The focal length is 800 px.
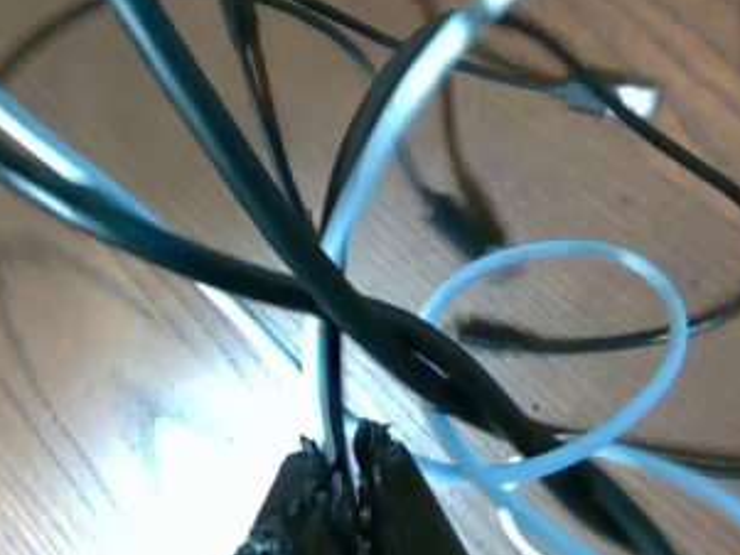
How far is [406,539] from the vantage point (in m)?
0.071

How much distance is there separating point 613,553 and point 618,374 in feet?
0.218

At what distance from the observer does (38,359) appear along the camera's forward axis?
1.237 feet

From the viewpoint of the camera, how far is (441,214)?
32.2cm

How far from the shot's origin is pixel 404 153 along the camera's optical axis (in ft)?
1.070

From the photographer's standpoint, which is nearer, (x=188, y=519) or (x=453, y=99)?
(x=453, y=99)

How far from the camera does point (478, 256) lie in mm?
318

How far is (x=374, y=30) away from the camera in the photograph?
1.078ft

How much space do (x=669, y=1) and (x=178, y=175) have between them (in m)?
0.215

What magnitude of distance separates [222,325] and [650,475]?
7.12 inches

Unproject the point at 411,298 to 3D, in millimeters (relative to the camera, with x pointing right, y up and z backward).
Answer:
(16, -8, -326)

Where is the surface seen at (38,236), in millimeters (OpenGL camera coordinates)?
(-161, 20, -376)

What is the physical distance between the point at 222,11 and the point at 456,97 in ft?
0.375

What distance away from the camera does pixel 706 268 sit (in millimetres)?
296

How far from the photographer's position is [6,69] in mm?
380

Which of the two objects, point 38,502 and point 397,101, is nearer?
point 397,101

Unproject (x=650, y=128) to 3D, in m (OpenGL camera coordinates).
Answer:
(0.104, 0.056, -0.300)

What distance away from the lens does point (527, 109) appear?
31.2 centimetres

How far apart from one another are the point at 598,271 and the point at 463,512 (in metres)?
0.108

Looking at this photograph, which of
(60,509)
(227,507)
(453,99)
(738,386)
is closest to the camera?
(738,386)

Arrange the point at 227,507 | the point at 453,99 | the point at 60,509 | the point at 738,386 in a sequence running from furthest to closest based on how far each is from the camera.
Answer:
the point at 60,509 > the point at 227,507 > the point at 453,99 > the point at 738,386

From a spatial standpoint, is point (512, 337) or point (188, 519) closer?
point (512, 337)

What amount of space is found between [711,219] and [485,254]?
0.270 ft
